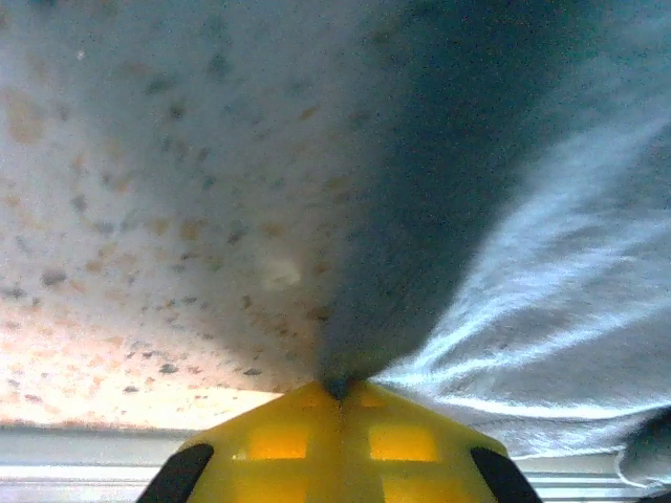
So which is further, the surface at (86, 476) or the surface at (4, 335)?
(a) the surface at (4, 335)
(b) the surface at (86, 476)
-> b
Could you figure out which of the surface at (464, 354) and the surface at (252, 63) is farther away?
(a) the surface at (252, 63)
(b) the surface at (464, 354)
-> b
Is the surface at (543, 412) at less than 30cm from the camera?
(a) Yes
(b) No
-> a
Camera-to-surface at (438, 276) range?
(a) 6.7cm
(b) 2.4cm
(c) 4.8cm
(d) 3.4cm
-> a
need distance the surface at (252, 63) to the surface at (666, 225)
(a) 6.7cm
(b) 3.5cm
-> a
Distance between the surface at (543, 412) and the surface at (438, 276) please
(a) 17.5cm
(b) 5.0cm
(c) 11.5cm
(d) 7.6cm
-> d
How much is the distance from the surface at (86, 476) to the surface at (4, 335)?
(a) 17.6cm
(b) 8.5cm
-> b
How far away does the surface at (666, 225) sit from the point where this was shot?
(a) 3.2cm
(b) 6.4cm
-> b
